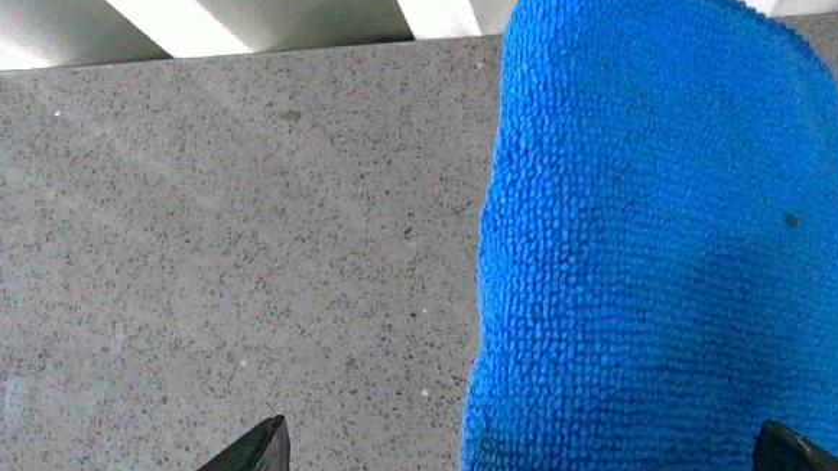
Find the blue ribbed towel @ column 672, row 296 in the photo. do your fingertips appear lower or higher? lower
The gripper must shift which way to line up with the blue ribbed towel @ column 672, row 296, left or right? right
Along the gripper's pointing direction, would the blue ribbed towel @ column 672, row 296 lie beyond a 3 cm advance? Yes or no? no
